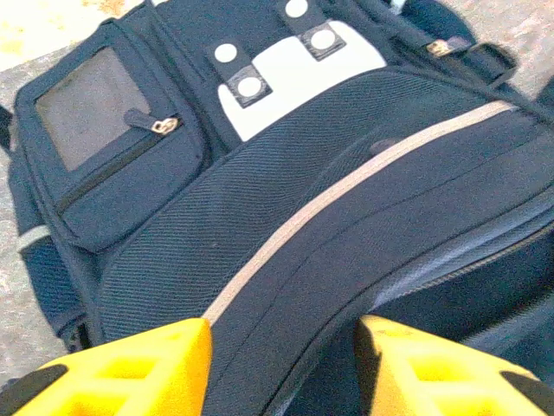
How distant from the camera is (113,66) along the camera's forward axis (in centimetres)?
25.6

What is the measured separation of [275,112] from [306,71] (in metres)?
0.037

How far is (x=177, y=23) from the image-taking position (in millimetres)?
255

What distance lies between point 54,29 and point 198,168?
0.363 meters

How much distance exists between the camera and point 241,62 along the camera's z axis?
0.772 ft

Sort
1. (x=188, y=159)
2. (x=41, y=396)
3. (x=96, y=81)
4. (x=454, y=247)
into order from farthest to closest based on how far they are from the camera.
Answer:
(x=96, y=81) > (x=188, y=159) > (x=454, y=247) > (x=41, y=396)

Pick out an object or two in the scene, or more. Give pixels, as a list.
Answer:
- student bag (286,199)

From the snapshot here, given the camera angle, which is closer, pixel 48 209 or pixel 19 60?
pixel 48 209

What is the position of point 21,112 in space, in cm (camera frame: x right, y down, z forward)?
(-20.1, -7.7, 26.9)

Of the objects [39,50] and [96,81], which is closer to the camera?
[96,81]

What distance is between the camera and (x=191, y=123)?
0.228 m

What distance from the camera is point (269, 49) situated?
0.774 ft

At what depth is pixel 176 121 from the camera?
232mm

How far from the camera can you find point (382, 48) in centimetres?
22.0

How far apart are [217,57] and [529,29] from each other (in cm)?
27.9

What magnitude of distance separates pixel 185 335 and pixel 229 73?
197mm

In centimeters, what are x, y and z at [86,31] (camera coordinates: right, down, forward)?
(-23.8, -22.7, 43.2)

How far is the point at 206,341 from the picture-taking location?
97 mm
